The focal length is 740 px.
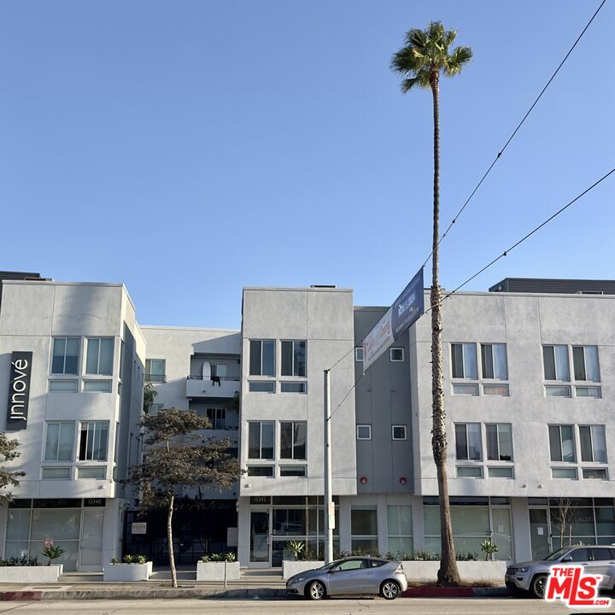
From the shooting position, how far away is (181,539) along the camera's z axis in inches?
1540

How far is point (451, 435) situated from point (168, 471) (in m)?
12.4

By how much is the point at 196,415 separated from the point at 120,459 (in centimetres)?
619

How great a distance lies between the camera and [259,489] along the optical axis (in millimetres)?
30953

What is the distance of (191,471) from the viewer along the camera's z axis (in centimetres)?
2630

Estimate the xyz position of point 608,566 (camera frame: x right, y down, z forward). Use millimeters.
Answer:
(8774, 7554, 21578)

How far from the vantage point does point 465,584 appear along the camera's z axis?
83.2ft

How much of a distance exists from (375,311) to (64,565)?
1724 cm

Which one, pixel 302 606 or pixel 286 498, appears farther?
pixel 286 498

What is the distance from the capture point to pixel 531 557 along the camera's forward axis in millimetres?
31812

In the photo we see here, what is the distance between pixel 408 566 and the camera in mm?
27391

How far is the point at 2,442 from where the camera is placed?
28.1 m

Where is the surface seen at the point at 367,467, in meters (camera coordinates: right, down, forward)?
(2.65, 7.04, 32.56)

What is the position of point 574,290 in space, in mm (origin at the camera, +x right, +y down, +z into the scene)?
(15455, -964, 42875)

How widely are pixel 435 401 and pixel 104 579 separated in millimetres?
13695

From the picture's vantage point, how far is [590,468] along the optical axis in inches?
1249

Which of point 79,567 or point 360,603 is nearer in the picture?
point 360,603

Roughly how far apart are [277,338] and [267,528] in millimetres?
8154

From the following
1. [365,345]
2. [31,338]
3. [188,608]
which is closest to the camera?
[188,608]

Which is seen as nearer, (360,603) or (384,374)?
(360,603)

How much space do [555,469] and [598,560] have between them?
1008 cm

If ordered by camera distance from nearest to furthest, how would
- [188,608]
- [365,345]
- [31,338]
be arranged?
[188,608], [365,345], [31,338]

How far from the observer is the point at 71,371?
30.6 metres
